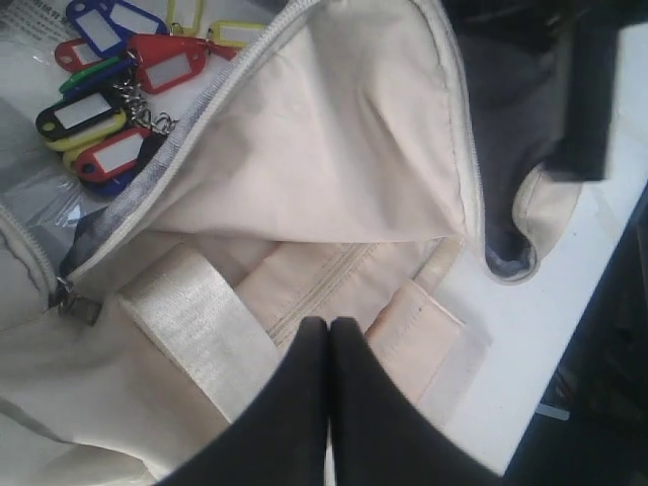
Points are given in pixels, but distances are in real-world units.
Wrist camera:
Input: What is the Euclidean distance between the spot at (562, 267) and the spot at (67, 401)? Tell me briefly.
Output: Best guess: 37.3 centimeters.
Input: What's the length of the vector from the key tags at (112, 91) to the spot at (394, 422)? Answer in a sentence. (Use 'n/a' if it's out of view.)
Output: The distance is about 28.6 centimeters.
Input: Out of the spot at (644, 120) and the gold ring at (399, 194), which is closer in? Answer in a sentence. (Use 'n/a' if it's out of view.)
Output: n/a
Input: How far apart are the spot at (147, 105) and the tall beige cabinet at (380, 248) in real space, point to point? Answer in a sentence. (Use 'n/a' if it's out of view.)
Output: n/a
